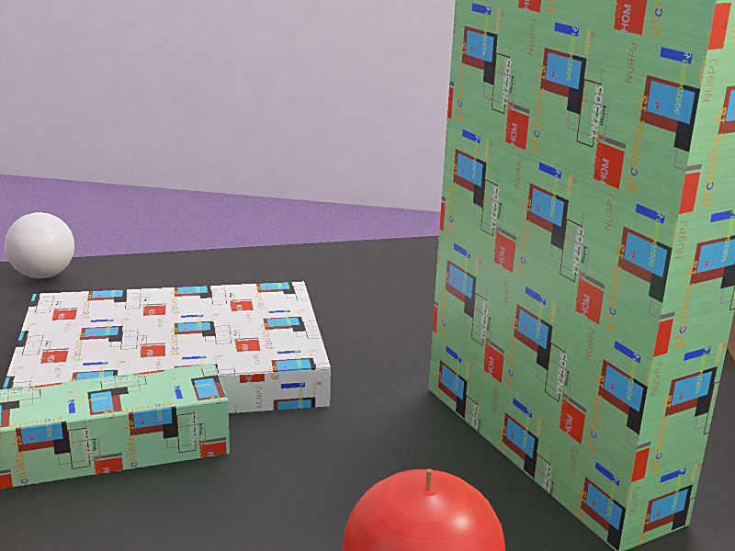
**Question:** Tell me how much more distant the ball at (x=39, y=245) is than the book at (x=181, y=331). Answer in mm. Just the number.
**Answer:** 114

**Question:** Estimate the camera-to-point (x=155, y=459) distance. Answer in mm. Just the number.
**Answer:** 563

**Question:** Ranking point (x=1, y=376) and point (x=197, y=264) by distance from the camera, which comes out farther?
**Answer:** point (x=197, y=264)

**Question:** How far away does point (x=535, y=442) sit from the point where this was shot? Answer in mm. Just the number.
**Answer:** 555

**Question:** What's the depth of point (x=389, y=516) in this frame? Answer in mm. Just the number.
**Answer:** 424

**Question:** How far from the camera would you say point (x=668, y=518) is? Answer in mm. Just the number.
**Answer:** 516

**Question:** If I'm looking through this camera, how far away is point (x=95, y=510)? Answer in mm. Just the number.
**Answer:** 524

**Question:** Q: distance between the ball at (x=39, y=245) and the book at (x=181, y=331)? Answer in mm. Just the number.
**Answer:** 192

